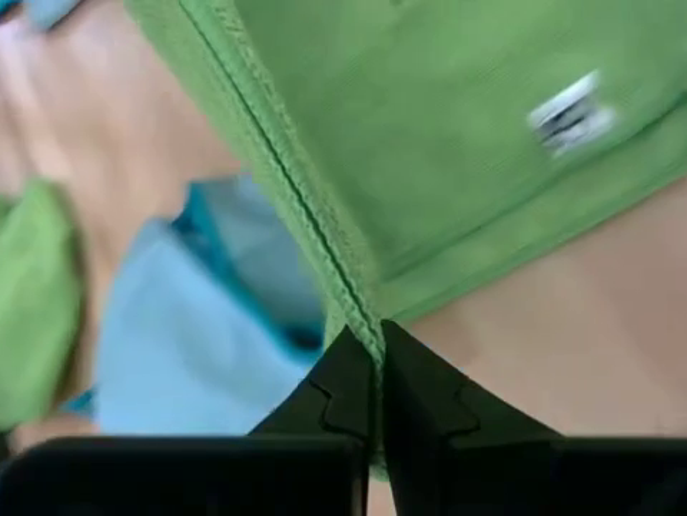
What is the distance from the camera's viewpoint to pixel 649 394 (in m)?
0.155

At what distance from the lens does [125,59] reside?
0.278 meters

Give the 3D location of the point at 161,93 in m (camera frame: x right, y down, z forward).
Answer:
(-0.106, -0.095, 0.264)

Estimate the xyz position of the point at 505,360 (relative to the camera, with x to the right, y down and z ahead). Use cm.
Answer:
(6.1, 3.9, 17.7)

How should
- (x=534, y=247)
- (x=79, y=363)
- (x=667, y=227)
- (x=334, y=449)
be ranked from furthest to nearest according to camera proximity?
(x=79, y=363)
(x=534, y=247)
(x=667, y=227)
(x=334, y=449)

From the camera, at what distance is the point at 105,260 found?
0.295 meters

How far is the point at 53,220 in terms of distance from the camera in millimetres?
317

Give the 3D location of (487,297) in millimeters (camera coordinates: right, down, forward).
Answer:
(55, 15, 182)

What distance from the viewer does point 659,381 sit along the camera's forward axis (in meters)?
0.154

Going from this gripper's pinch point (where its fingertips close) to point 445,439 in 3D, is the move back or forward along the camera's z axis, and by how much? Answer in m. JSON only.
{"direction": "back", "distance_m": 0.051}

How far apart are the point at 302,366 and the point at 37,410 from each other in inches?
10.20

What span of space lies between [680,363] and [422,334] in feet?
0.281

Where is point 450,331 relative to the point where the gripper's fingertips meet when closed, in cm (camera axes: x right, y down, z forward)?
(3.7, 1.0, 7.9)

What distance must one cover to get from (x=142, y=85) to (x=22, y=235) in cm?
15.8

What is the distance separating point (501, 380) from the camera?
17.8 centimetres

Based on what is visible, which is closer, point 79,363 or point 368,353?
point 368,353

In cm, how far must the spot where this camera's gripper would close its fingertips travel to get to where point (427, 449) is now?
4.5

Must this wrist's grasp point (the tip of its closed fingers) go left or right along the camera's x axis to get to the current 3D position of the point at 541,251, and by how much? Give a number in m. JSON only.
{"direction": "right", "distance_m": 0.067}

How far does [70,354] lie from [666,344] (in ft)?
1.142

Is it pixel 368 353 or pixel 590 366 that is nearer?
pixel 368 353

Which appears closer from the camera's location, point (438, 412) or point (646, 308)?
point (438, 412)

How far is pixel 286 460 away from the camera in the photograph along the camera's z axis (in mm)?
35

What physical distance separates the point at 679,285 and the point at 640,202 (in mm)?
29

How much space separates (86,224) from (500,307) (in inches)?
10.44

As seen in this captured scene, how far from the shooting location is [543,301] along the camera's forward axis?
0.562 feet

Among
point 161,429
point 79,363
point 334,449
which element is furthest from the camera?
point 79,363

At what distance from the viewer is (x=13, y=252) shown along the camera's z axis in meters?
0.332
